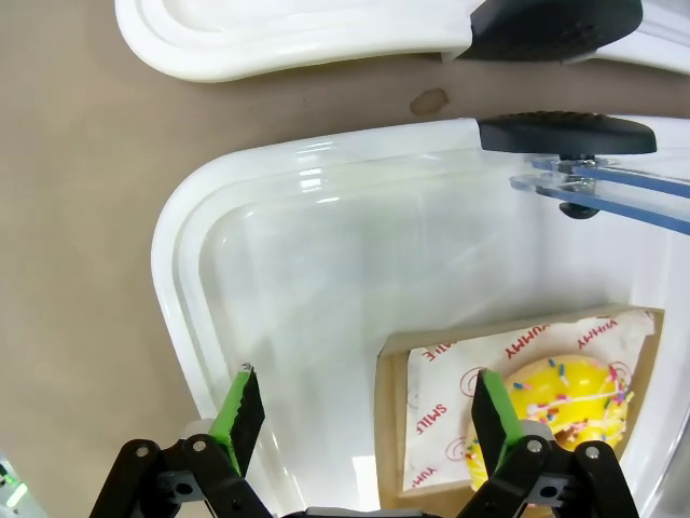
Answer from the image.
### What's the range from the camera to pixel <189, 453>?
9.1 cm

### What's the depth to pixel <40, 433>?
19.7 cm

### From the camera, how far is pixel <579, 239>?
16.0 cm

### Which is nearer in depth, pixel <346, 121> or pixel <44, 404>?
pixel <346, 121>

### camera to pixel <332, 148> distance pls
12.6 cm

